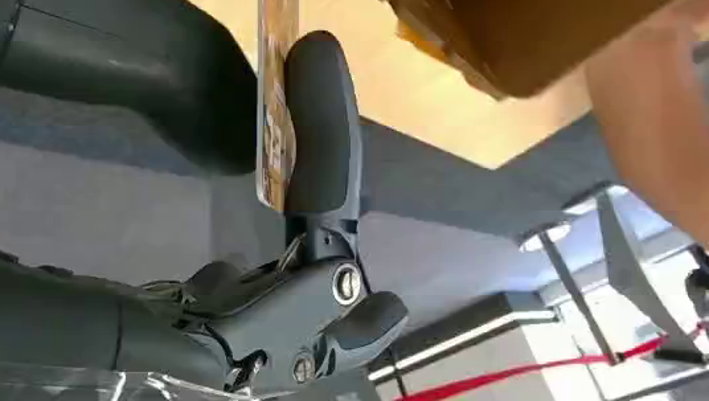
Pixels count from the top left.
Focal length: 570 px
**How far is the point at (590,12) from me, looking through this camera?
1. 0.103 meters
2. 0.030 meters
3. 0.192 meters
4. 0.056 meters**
3

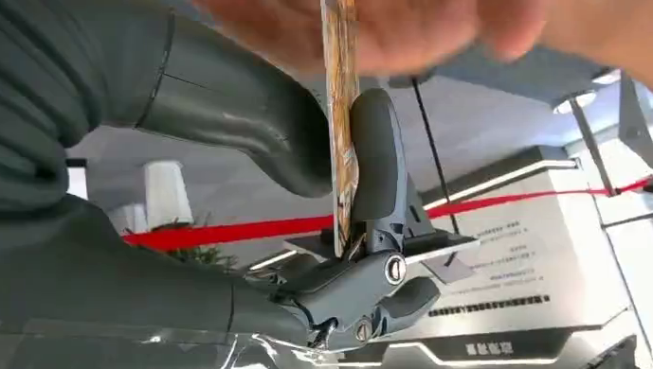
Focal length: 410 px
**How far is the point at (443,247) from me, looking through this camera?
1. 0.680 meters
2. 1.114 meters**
2

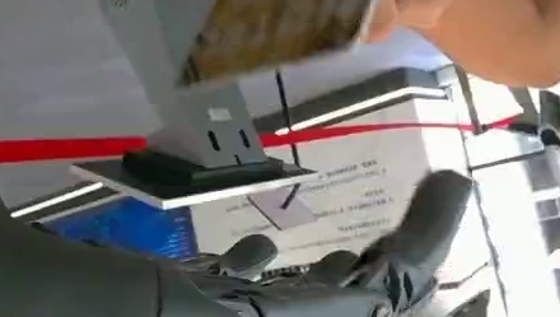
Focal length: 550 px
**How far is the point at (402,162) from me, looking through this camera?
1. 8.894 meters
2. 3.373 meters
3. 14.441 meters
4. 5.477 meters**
4

